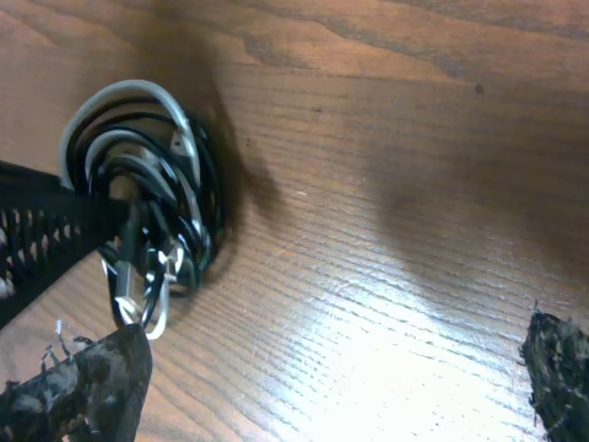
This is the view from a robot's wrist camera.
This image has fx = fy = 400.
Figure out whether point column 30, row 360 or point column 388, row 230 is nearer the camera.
Point column 388, row 230
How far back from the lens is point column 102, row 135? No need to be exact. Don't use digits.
Twenty-one centimetres
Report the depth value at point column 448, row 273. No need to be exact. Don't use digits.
Fourteen centimetres
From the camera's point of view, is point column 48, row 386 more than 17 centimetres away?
No
